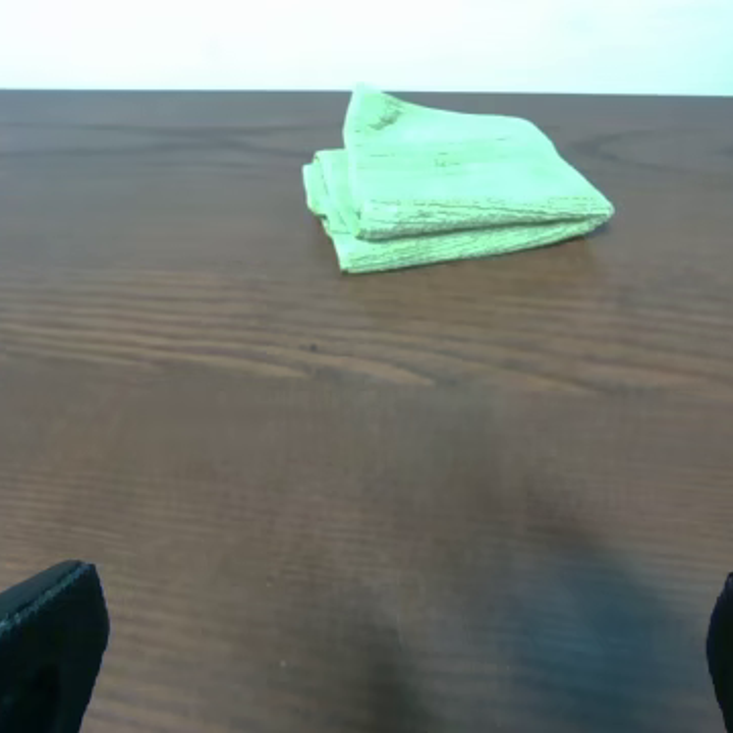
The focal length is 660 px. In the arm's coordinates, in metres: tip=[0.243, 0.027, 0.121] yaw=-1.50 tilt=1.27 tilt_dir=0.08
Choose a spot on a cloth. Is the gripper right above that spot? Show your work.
Cloth: at (444, 186)
Going straight down, the gripper lands: below the image
Offset right in the image: about 0.022 m
Offset up in the image: about 0.298 m
Image right, in the arm's axes = (cos(yaw), sin(yaw)) = (cos(-1.50), sin(-1.50)) = (0.071, -0.997)
Image up, in the arm's axes = (-sin(yaw), cos(yaw)) = (0.997, 0.071)
Move = offset right * image right + offset up * image up = 0.022 * (0.071, -0.997) + 0.298 * (0.997, 0.071) = (0.299, -0.001) m
Target = tip + move = (0.243, 0.027) + (0.299, -0.001) = (0.542, 0.026) m
Distance to move = sqrt(0.299^2 + (-0.001)^2) = 0.299 m
Lined up (within 0.02 m)? 0.299 >= 0.02, so no
